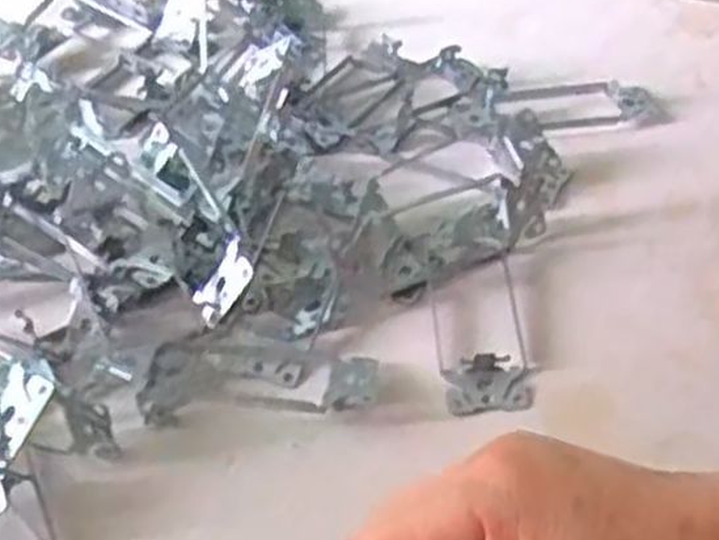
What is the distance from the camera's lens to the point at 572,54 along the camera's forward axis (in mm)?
582

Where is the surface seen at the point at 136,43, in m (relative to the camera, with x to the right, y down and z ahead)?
(-0.119, -0.122, 0.579)

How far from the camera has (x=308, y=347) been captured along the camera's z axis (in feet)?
1.395

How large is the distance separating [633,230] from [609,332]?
65mm

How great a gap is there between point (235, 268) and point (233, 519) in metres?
0.106

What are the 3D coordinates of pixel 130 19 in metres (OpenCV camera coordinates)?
(-0.124, -0.137, 0.588)

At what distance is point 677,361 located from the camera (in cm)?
41.4

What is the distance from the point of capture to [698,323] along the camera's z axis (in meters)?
0.428

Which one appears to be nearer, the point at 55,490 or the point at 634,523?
the point at 634,523

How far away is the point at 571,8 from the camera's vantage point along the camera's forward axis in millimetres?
598

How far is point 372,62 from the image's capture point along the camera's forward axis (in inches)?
22.03

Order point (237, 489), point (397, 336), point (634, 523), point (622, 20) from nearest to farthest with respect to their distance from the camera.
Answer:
point (634, 523), point (237, 489), point (397, 336), point (622, 20)

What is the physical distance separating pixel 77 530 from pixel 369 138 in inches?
9.44

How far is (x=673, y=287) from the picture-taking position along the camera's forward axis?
44.5cm

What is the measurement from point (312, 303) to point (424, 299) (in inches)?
1.91

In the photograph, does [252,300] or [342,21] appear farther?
[342,21]

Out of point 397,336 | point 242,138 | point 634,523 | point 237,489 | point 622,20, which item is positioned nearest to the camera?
point 634,523

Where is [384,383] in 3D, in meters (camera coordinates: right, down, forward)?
(0.010, 0.046, 0.411)

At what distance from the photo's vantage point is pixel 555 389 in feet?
1.330

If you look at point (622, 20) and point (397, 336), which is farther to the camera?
point (622, 20)

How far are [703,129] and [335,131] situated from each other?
19.0cm

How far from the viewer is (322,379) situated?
0.416 m

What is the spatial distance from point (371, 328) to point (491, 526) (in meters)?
0.171
